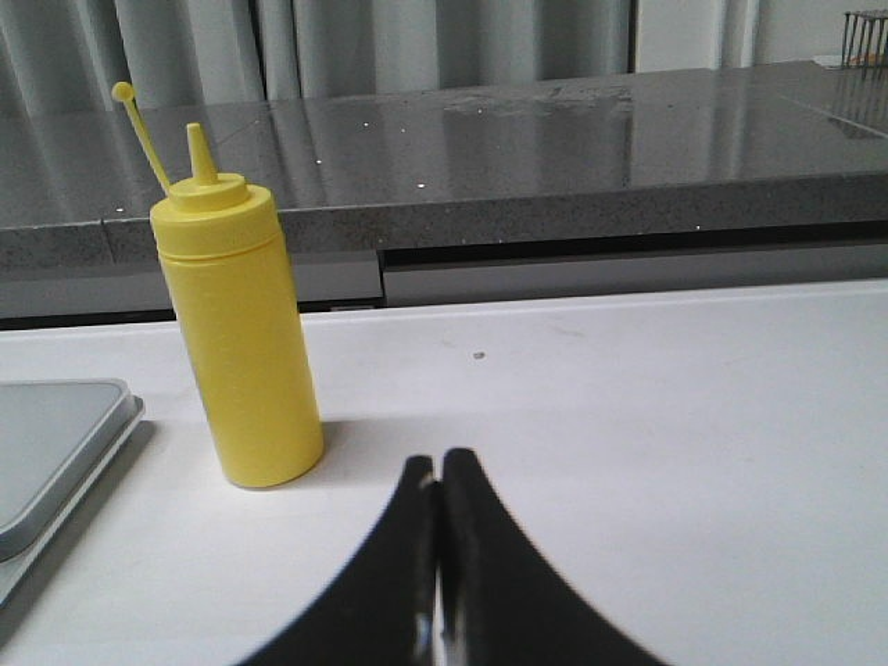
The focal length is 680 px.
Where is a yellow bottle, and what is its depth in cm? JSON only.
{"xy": [217, 228], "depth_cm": 32.7}
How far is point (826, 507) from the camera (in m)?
0.351
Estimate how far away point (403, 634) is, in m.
0.065
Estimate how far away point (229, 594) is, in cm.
33.1
